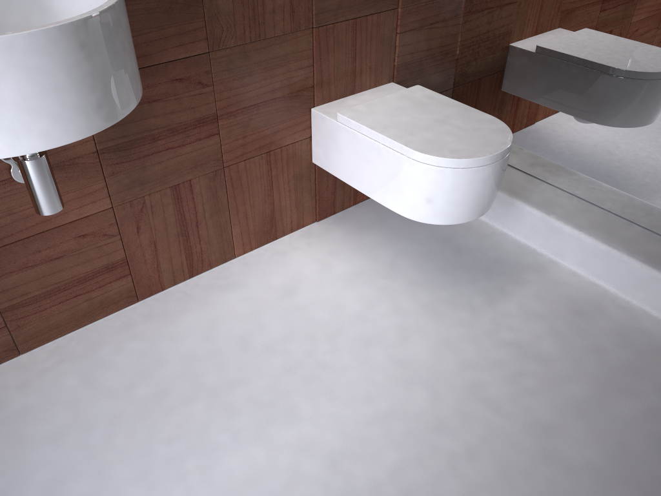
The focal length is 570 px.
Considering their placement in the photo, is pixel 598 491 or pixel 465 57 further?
pixel 465 57

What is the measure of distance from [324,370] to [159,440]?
16.2 inches

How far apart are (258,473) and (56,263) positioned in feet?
2.31

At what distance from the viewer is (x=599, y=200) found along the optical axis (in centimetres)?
175

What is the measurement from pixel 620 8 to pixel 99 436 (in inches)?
65.1

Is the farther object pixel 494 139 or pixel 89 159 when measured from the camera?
pixel 494 139

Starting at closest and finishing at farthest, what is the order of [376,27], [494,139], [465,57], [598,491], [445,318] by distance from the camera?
[598,491] → [494,139] → [445,318] → [376,27] → [465,57]

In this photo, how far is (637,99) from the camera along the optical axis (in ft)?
5.08

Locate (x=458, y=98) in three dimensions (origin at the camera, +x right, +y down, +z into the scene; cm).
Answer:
(46, -53, 203)

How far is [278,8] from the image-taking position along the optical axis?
145 cm

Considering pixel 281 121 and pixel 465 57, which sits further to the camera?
pixel 465 57

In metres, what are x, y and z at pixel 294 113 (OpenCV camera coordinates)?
(-0.10, -0.38, 1.64)

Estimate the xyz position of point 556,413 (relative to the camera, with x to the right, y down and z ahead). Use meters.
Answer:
(0.52, 0.38, 1.31)

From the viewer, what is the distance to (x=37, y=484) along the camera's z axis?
46.2 inches

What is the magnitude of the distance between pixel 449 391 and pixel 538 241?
672 millimetres

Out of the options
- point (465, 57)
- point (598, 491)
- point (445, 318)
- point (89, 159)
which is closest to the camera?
point (598, 491)

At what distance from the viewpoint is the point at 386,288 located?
5.44ft

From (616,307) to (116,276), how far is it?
1369mm

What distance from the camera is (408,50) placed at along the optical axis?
5.91ft

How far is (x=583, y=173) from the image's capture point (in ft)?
5.78

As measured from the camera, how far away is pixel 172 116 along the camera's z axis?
1402 mm

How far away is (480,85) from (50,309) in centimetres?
149

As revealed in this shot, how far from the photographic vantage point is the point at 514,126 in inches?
74.5
